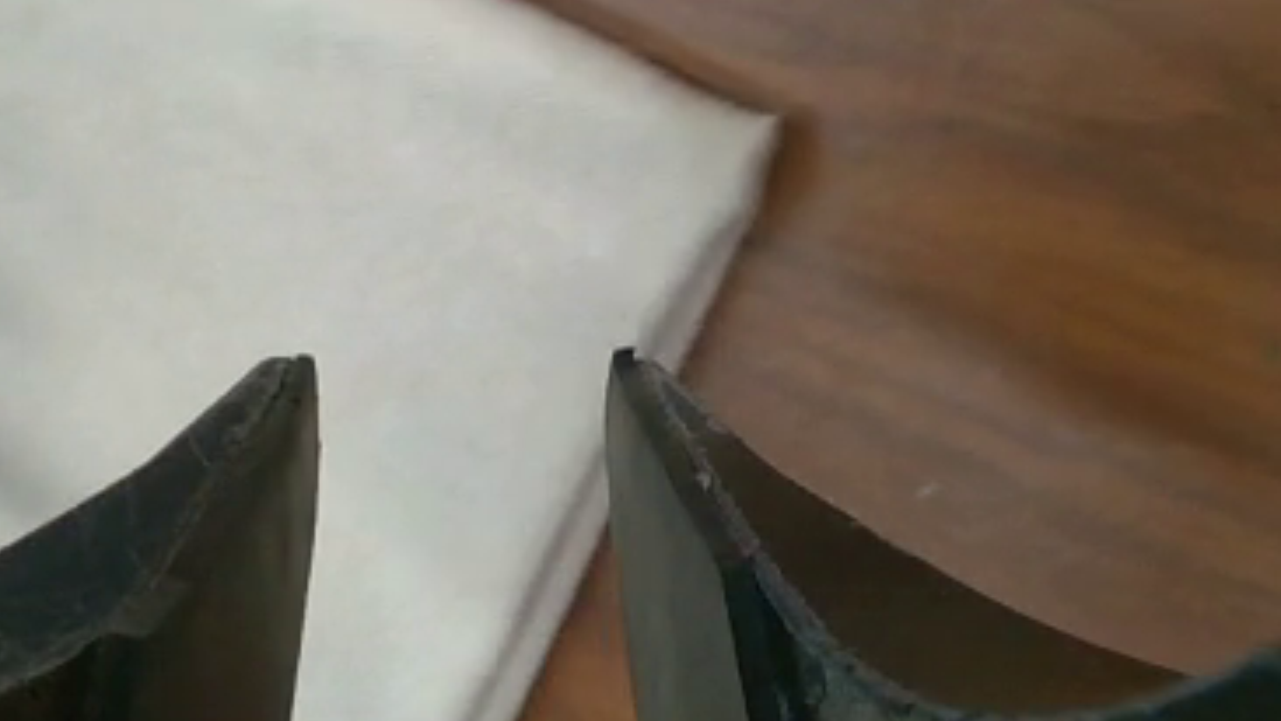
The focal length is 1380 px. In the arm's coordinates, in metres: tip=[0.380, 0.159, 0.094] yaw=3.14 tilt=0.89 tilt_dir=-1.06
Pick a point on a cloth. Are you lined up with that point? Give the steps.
Cloth: pixel (103, 127)
Spot straight below the gripper: (741, 268)
Gap right in the picture ≈ -0.141 m
Gap up in the picture ≈ 0.019 m
Picture right, in the arm's axes = (cos(yaw), sin(yaw)) = (cos(3.14), sin(3.14)) = (-1.000, 0.002)
Picture up, in the arm's axes = (-sin(yaw), cos(yaw)) = (-0.002, -1.000)
Move = gap right × picture right + gap up × picture up = -0.141 × (-1.000, 0.002) + 0.019 × (-0.002, -1.000) = (0.141, -0.019) m
Target = tip + move = (0.380, 0.159) + (0.141, -0.019) = (0.521, 0.140) m
Distance to move = √(0.141² + (-0.019)²) = 0.142 m
Lined up (within 0.02 m)? 0.142 ≥ 0.02, so no
